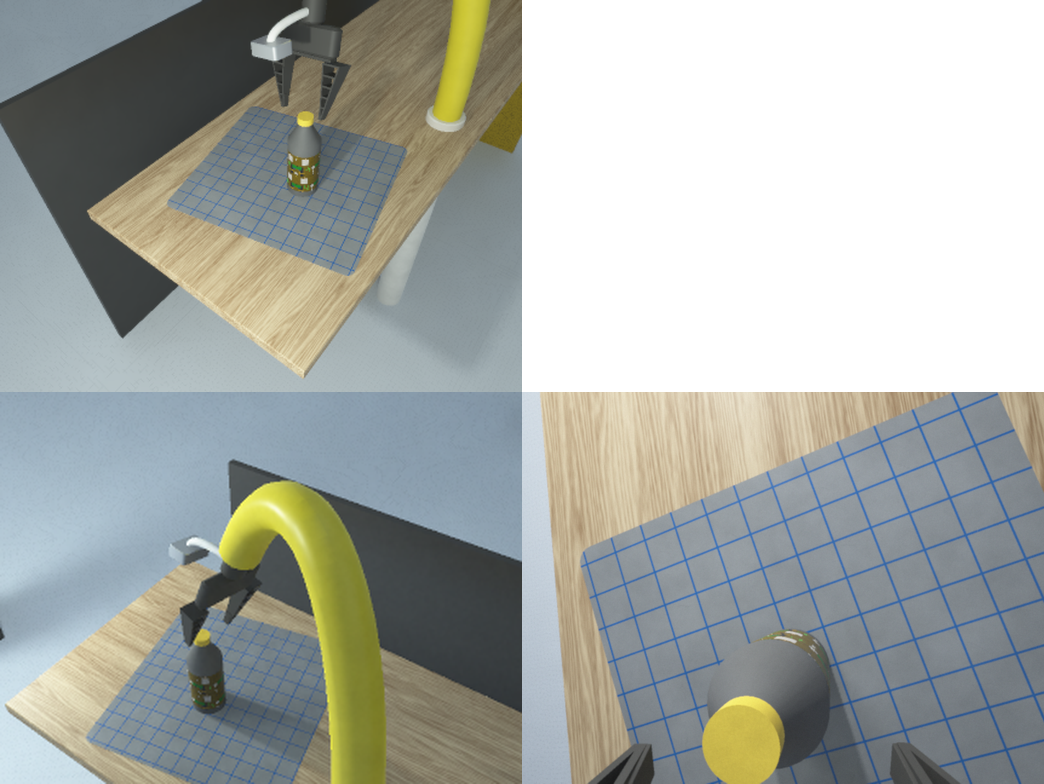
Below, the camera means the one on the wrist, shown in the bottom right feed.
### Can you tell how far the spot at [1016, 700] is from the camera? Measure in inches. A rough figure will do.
~11 in

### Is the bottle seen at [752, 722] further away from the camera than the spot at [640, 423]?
no

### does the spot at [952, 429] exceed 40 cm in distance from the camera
no

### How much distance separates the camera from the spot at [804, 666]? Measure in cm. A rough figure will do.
~18 cm

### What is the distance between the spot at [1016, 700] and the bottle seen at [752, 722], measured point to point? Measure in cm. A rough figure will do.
~25 cm

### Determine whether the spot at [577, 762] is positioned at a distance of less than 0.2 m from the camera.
no

